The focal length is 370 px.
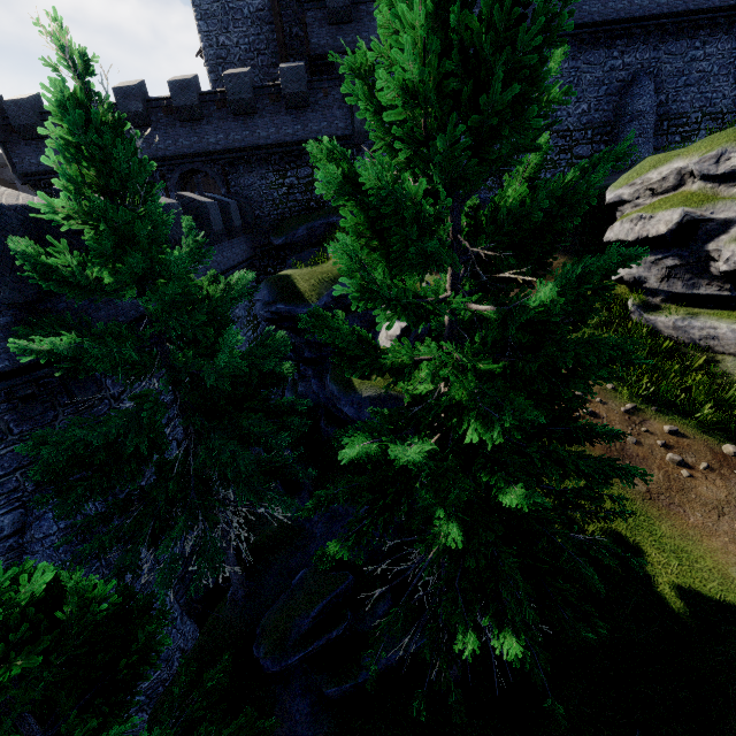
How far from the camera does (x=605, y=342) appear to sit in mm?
3637

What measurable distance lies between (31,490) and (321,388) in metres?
9.59

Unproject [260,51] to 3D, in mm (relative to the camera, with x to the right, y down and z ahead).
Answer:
(-6894, -20313, 23594)

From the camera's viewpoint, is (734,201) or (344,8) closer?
(734,201)

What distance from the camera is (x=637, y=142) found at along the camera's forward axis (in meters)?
23.5

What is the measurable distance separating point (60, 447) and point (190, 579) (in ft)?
30.8

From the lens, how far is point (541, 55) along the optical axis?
10.6 feet

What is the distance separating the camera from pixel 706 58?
2294cm

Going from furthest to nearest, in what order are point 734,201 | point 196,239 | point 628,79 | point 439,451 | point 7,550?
point 628,79 → point 734,201 → point 7,550 → point 196,239 → point 439,451

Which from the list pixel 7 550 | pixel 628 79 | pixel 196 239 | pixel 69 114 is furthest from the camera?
pixel 628 79

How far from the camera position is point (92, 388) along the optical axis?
362 inches

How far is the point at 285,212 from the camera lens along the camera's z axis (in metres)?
23.4

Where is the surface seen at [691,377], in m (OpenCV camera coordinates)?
(9.59, 0.29, 10.91)

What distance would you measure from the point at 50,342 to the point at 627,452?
40.8 feet

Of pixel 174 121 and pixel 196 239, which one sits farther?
pixel 174 121

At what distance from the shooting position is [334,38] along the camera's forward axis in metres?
21.6

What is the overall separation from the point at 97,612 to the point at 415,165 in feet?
21.8

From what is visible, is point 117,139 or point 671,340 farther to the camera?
point 671,340

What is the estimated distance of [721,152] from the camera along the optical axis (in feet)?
33.9

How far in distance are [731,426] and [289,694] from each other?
512 inches

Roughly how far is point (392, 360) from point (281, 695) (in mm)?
8650

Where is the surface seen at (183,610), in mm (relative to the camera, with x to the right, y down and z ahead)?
(-6450, 8459, 12859)

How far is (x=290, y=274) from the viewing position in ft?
53.0
